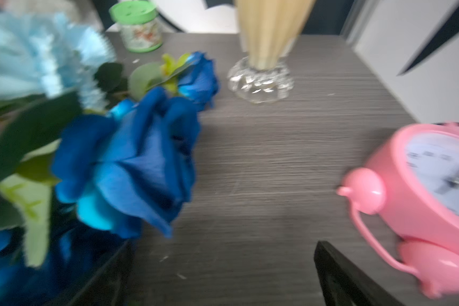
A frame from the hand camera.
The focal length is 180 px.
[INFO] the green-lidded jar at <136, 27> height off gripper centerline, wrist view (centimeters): up: 12
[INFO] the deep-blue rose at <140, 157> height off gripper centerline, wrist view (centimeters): up: 5
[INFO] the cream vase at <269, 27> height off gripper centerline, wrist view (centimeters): up: 11
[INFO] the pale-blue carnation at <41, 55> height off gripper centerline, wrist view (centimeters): up: 9
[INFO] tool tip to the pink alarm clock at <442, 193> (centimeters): 17
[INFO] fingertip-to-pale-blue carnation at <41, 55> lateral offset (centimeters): left: 11
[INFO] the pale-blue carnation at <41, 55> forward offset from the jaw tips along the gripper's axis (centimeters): 5
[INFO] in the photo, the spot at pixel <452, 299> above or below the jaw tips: below
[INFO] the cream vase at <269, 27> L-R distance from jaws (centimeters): right: 3
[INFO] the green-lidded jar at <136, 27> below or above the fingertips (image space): above
